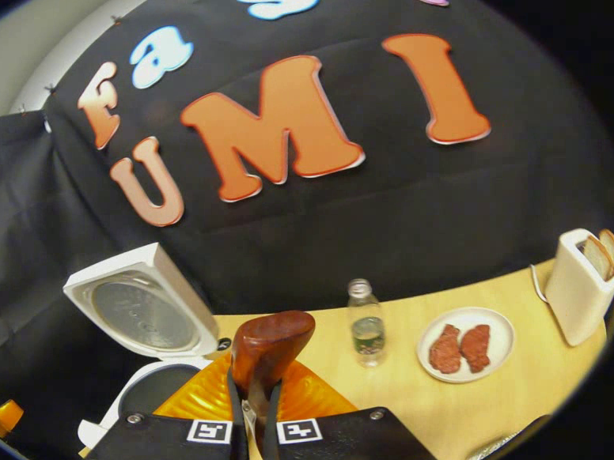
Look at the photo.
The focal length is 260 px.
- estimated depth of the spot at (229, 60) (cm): 44.2
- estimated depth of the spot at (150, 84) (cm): 49.3
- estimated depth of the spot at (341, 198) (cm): 56.3
